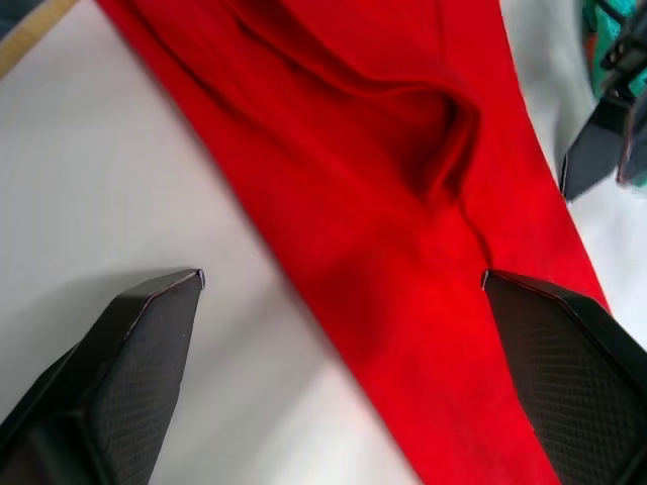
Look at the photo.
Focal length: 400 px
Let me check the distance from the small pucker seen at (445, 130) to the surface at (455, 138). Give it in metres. That's roughly 0.005 metres.
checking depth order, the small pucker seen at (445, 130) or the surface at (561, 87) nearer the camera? The small pucker seen at (445, 130) sits closer.
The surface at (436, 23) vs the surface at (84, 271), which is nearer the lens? The surface at (84, 271) is the nearer one.
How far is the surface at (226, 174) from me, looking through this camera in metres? 0.106 metres.
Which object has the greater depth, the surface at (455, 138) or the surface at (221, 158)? The surface at (455, 138) is the farther one.
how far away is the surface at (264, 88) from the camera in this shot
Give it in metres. Looks like 0.107 metres.
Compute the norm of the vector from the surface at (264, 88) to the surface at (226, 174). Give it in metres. 0.026 metres
